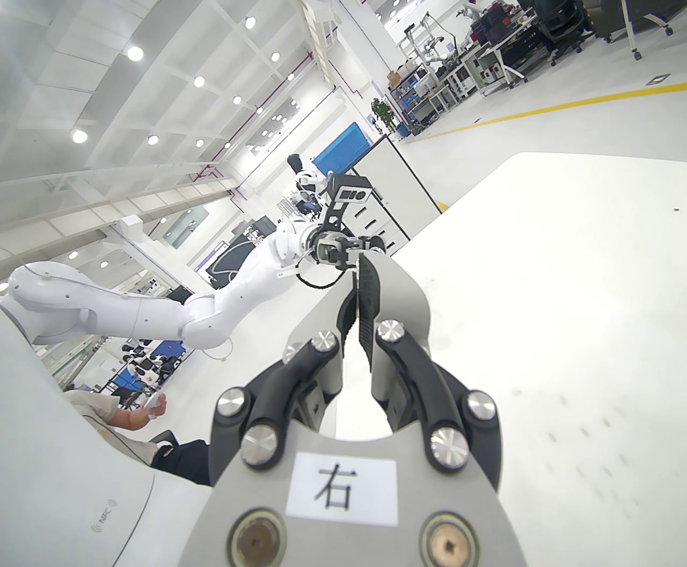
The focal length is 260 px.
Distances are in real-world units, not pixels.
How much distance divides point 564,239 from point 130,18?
4381 mm

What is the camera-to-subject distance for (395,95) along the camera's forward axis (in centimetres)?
559.8

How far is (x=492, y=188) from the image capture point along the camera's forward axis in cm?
56.6

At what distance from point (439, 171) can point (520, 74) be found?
6.505ft

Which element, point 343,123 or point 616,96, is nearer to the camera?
point 616,96

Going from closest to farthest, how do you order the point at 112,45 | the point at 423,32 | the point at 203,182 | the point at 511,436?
1. the point at 511,436
2. the point at 112,45
3. the point at 423,32
4. the point at 203,182

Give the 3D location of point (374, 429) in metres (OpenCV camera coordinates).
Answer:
(0.039, 0.224, 0.356)

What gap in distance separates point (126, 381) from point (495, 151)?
716.9 cm

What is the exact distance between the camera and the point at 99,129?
10.519 ft

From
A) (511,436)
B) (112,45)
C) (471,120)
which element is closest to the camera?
(511,436)

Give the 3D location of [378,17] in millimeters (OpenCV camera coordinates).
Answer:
(665, -5621, 5262)

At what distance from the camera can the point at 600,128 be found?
158.5 cm

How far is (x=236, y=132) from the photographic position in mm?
6122

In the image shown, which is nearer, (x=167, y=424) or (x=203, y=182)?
(x=167, y=424)

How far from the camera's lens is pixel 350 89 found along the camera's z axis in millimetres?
6137

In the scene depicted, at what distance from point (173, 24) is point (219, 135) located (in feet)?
11.042

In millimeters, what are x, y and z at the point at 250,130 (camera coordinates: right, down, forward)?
(-2433, -3520, 6168)

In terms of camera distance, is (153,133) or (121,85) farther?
(153,133)

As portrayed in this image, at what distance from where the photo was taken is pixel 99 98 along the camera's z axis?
9.467ft

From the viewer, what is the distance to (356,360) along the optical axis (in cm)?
51.3

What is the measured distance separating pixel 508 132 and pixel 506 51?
2.328 metres

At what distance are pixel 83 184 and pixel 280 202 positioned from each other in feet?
11.599

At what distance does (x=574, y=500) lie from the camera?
164 mm
